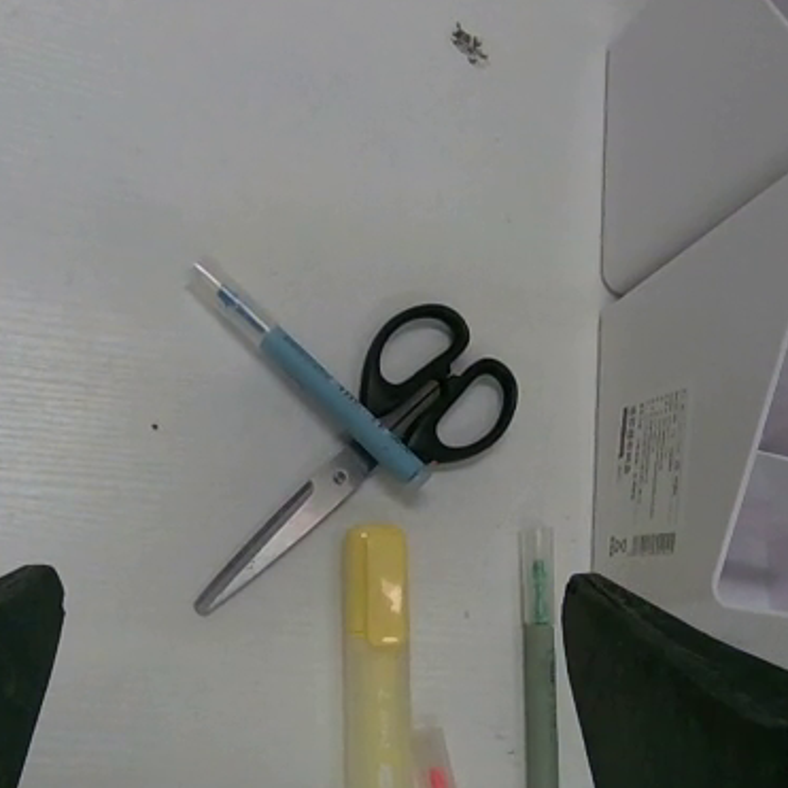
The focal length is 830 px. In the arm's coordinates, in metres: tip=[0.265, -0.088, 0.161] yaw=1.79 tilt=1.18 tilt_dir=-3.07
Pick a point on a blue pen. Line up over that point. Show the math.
Blue pen: pixel (211, 287)
Where the gripper would land: (179, 649)
Offset right in the picture: about 0.003 m
Offset up in the picture: about 0.136 m
Picture right, in the arm's axes = (cos(yaw), sin(yaw)) = (cos(1.79), sin(1.79)) = (-0.217, 0.976)
Picture up, in the arm's axes = (-sin(yaw), cos(yaw)) = (-0.976, -0.217)
Move = offset right * picture right + offset up * picture up = 0.003 * (-0.217, 0.976) + 0.136 * (-0.976, -0.217) = (-0.133, -0.027) m
Goal = tip + move = (0.265, -0.088) + (-0.133, -0.027) = (0.132, -0.115) m
Length of the move = sqrt((-0.133)^2 + (-0.027)^2) = 0.136 m
Already lined up (within 0.02 m)? 0.136 >= 0.02, so no
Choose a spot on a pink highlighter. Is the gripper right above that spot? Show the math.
Pink highlighter: pixel (427, 742)
Where the gripper would land: (179, 649)
Offset right in the picture: about 0.091 m
Offset up in the picture: about -0.030 m
Picture right, in the arm's axes = (cos(yaw), sin(yaw)) = (cos(1.79), sin(1.79)) = (-0.217, 0.976)
Picture up, in the arm's axes = (-sin(yaw), cos(yaw)) = (-0.976, -0.217)
Move = offset right * picture right + offset up * picture up = 0.091 * (-0.217, 0.976) + (-0.030) * (-0.976, -0.217) = (0.010, 0.095) m
Goal = tip + move = (0.265, -0.088) + (0.010, 0.095) = (0.275, 0.007) m
Length of the move = sqrt(0.010^2 + 0.095^2) = 0.096 m
Lined up (within 0.02 m)? 0.096 >= 0.02, so no
